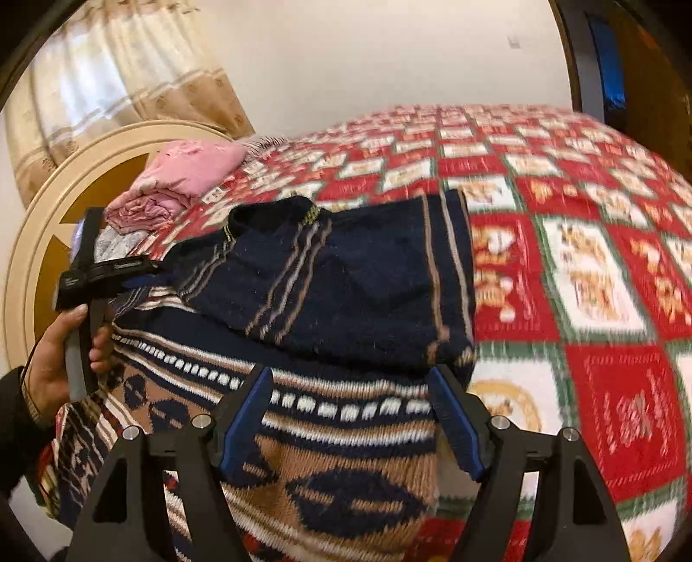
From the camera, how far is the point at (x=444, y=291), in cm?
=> around 14.7cm
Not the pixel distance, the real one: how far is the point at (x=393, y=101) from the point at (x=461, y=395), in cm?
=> around 185.7cm
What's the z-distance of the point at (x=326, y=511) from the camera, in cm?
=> around 9.2cm
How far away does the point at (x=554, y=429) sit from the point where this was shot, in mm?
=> around 88mm
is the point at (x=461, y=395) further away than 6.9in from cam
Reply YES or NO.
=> NO
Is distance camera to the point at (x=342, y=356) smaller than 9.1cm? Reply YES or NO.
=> NO
